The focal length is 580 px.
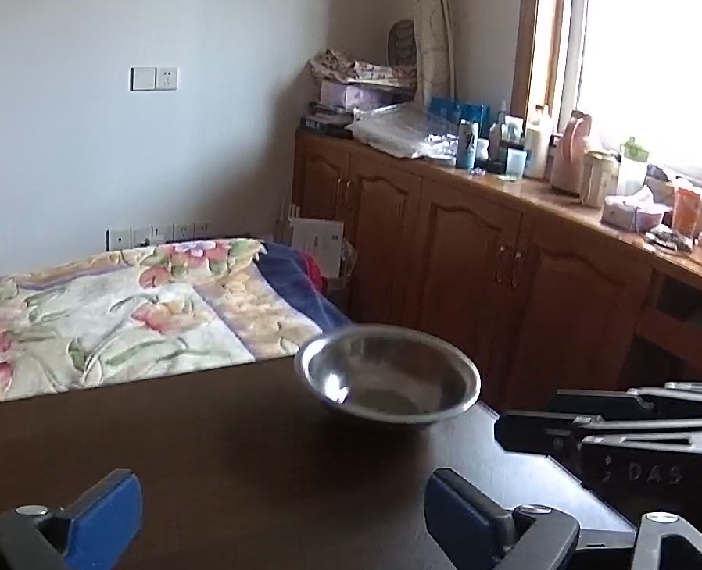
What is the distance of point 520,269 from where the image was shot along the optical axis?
1405 mm

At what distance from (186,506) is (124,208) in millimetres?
1839

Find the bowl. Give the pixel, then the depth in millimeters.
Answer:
(389,379), 447 millimeters

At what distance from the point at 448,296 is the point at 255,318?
688mm

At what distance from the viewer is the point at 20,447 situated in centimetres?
31.3

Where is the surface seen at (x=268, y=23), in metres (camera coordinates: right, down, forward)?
(-0.281, -0.973, 1.996)

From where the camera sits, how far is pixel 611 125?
1.65 metres

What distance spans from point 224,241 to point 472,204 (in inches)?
25.50

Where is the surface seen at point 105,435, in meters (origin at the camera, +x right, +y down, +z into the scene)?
(-0.157, 0.095, 0.343)

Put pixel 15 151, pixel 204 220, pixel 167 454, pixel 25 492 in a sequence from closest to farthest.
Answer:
pixel 25 492
pixel 167 454
pixel 15 151
pixel 204 220

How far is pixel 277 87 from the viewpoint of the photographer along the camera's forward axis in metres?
2.11

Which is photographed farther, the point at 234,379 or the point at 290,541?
the point at 234,379

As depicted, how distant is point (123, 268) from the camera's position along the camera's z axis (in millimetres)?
1245

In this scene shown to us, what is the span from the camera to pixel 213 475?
1.067 ft

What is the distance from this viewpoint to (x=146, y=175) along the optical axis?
1.95 m

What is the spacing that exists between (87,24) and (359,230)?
115.9cm

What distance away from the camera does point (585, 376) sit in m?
1.26

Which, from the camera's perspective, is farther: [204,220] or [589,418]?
[204,220]
